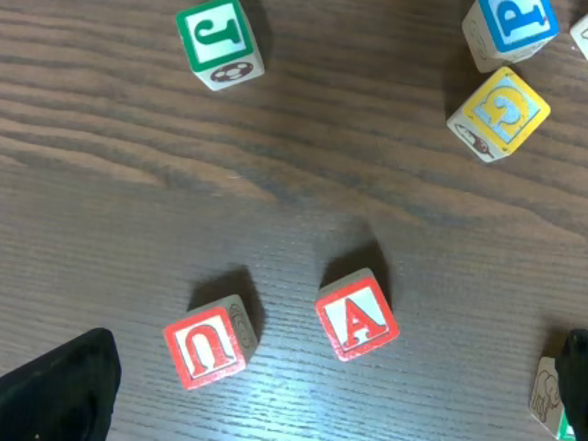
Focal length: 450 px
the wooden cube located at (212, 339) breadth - 4 cm
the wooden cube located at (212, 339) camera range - 20 cm
